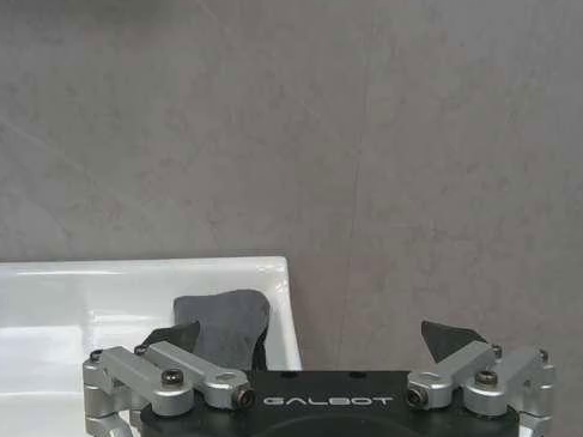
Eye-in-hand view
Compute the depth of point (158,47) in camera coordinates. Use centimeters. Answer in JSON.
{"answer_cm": 42.7}
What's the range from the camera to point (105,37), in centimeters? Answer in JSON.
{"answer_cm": 41.8}
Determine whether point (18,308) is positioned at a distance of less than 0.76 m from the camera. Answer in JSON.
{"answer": true}
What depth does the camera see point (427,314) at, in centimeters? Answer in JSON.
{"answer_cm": 60.9}
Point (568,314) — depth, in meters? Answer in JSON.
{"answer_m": 0.636}
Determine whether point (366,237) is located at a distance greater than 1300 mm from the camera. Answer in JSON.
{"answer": false}
